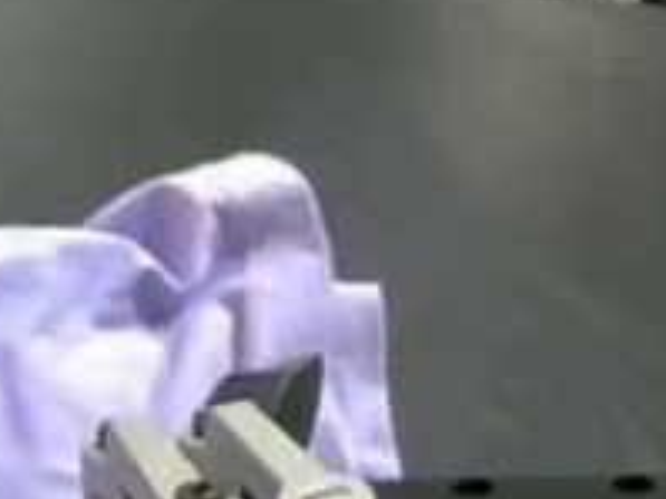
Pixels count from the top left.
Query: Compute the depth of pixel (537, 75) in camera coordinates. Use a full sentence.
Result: The estimated depth of pixel (537, 75) from the camera is 60cm.
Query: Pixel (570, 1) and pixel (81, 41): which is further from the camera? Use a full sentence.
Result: Of pixel (570, 1) and pixel (81, 41), the one with the larger depth is pixel (570, 1).
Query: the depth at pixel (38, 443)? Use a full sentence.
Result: From the lens, pixel (38, 443) is about 22cm away.
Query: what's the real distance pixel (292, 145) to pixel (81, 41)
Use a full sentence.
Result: As the crow flies, pixel (292, 145) to pixel (81, 41) is 10cm.
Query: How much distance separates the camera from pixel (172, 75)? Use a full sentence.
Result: Pixel (172, 75) is at a depth of 46cm.
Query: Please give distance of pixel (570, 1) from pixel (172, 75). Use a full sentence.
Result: From pixel (570, 1) to pixel (172, 75) it is 38cm.
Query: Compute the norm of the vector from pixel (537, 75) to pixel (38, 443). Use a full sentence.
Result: The straight-line distance between pixel (537, 75) and pixel (38, 443) is 44cm.
